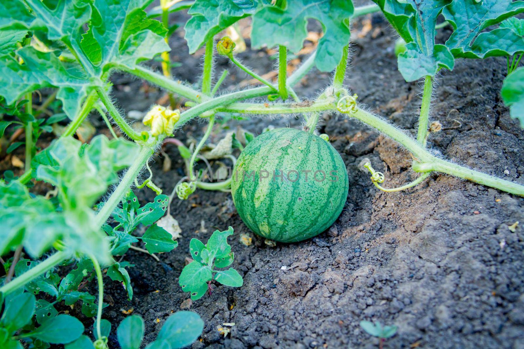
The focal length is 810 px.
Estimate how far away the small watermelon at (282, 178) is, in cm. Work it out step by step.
Opposite edges: (231, 185), (349, 185)
Actual size: about 8.2 cm
Apparent size = 349 - 231 = 118 px
Distance from the camera = focal length * actual size / apparent size = 810 * 8.2 / 118 = 56.3 cm
